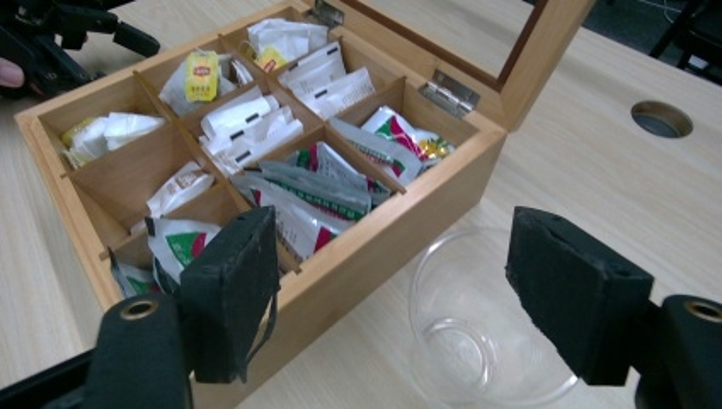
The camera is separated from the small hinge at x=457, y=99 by 24.3 cm.
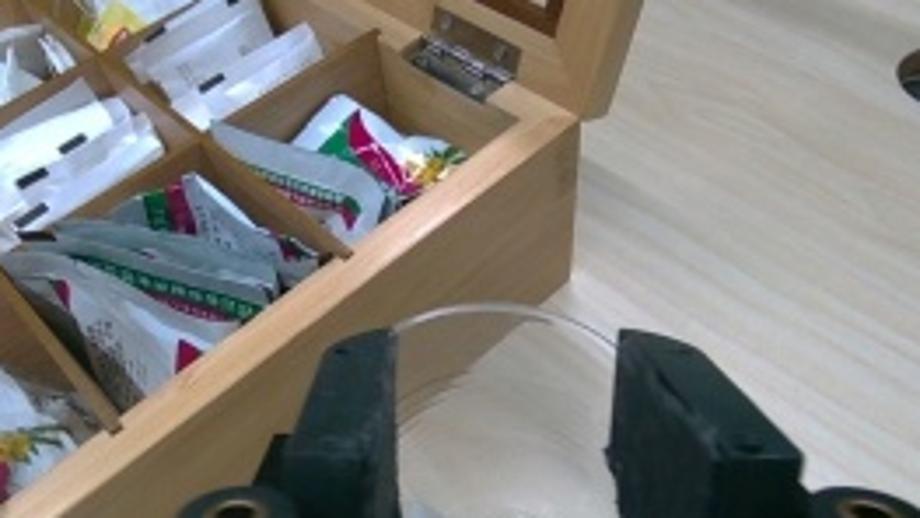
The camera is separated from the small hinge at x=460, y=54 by 24.3 cm.
